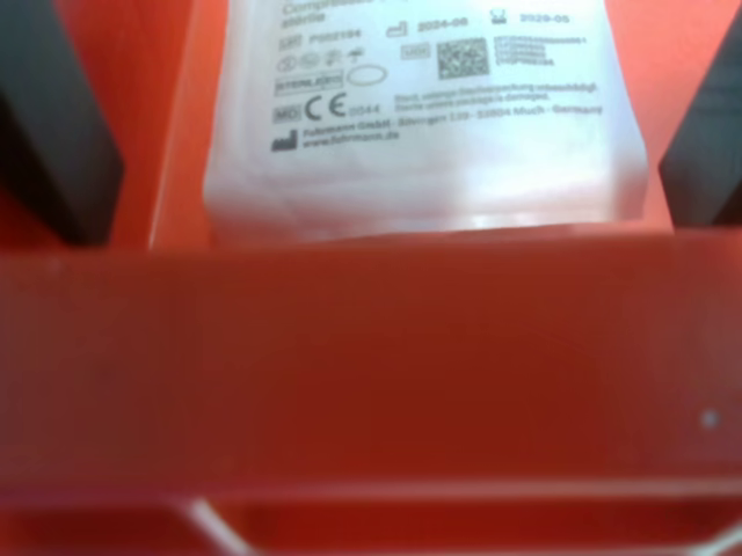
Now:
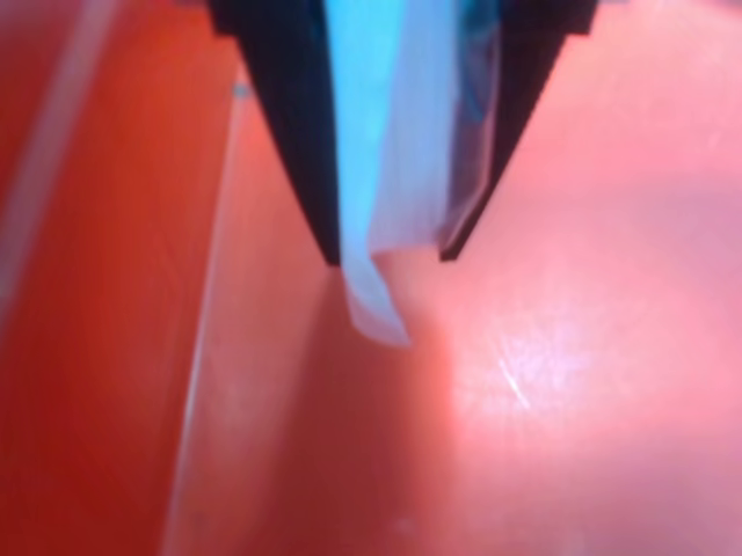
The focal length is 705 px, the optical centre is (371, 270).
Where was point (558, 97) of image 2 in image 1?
out of view
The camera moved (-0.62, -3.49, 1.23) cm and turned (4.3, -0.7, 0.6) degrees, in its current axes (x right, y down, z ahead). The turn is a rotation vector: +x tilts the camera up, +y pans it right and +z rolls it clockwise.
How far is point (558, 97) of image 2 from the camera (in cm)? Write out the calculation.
In image 1: out of view, so can't triangulate
Estimated depth ≈ 18.2 cm
